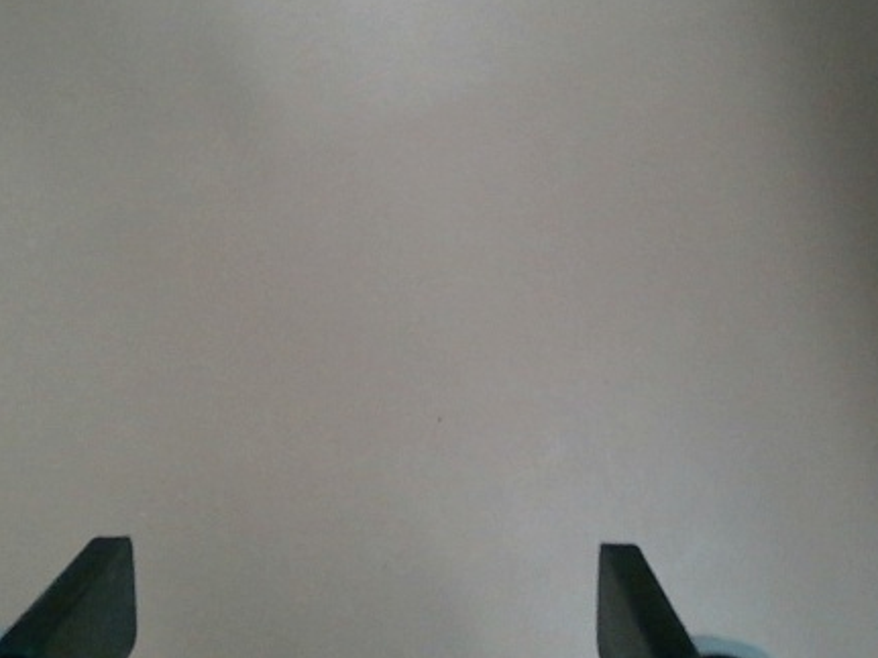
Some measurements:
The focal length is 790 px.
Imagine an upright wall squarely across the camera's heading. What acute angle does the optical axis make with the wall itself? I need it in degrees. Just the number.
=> 8
